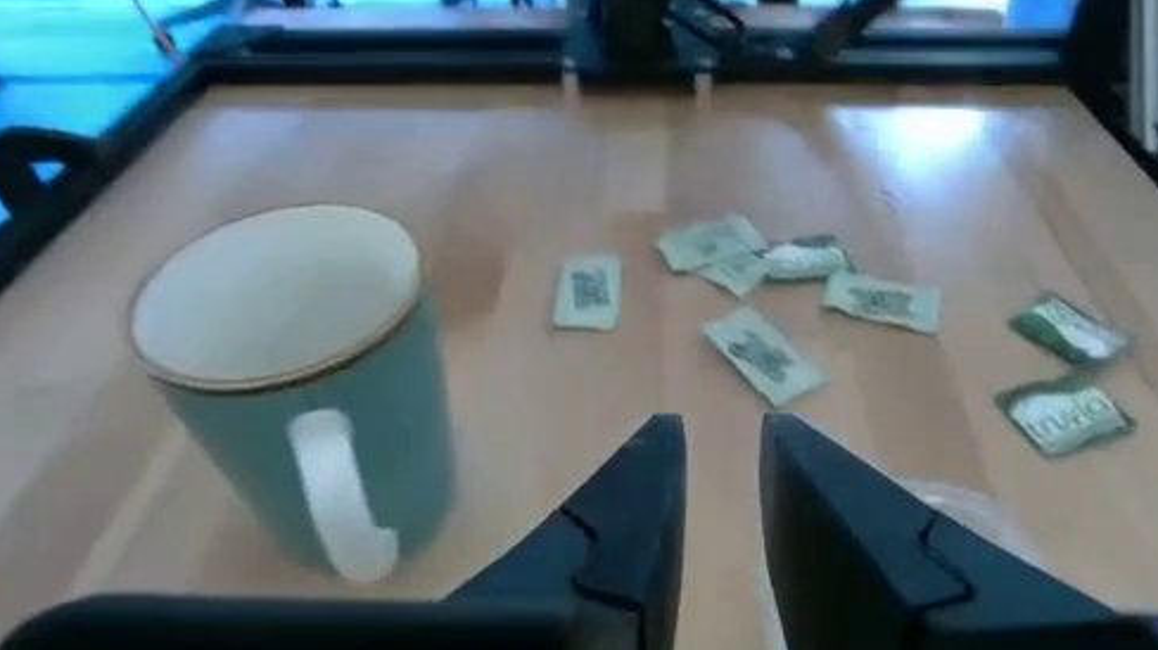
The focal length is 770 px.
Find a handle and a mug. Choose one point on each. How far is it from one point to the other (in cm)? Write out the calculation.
Handle: pixel (361, 544), depth ≈ 22.5 cm
Mug: pixel (281, 316), depth ≈ 24.4 cm
Difference across the image ≈ 7.4 cm
Depth difference = 24.4 − 22.5 = 1.9 cm
Total distance = √(difference across the image² + depth difference²) = √(7.4² + 1.9²) = 7.6 cm
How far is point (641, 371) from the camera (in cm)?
38.6
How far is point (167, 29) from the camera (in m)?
3.00
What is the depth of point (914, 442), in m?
0.35
